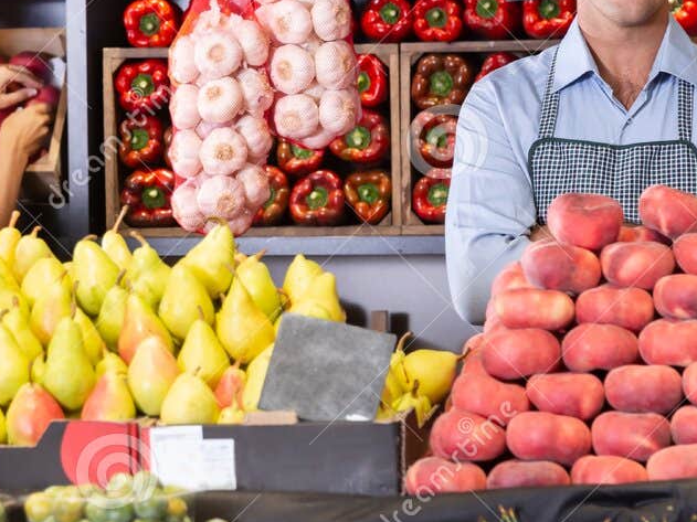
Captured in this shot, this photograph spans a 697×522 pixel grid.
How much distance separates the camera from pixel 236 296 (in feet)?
8.49

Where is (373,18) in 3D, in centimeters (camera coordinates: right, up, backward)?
(6, 62, -443)

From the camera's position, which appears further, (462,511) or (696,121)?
(696,121)

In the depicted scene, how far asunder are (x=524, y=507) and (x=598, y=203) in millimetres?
535

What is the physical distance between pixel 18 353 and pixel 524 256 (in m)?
0.71

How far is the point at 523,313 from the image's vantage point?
2.30 m

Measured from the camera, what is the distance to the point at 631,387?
224 cm

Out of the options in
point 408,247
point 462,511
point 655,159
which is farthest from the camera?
point 408,247

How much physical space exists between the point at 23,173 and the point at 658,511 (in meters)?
2.70

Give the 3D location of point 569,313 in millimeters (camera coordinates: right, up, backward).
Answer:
(294, -71, -2315)

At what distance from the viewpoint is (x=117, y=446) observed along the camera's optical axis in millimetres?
2162

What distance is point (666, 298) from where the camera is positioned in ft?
7.50

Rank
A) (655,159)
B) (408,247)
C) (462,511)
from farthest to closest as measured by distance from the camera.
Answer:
(408,247), (655,159), (462,511)

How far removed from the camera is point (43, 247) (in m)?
2.85

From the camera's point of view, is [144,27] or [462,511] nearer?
[462,511]

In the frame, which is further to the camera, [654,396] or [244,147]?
[244,147]

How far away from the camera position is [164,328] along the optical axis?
256cm

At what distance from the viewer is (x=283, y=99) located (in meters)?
3.42

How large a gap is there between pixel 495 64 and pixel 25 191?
49.0 inches

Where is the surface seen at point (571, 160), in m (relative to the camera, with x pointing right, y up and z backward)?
(0.42, 0.19, -3.29)

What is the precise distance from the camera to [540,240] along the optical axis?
95.8 inches

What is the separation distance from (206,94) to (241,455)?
4.30ft

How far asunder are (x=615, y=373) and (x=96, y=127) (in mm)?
2448
